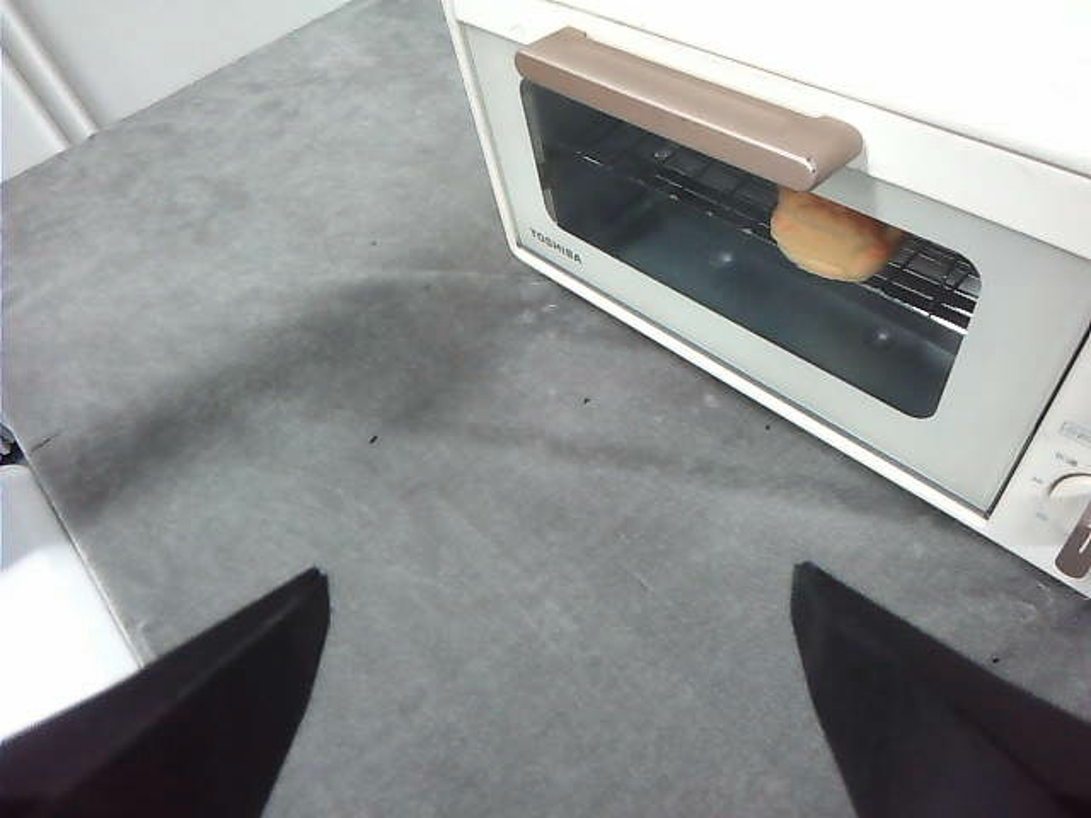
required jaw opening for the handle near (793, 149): 2.3 cm
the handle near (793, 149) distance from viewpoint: 23.1 cm
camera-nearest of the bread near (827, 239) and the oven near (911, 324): The bread
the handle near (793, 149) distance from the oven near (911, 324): 20.3 cm
